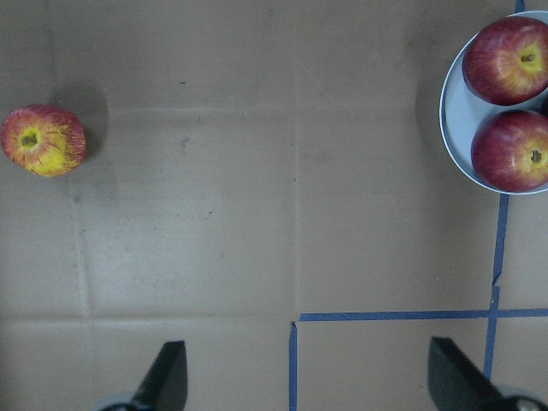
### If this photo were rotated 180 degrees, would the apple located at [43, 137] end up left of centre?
no

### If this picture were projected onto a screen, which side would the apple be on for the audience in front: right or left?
left

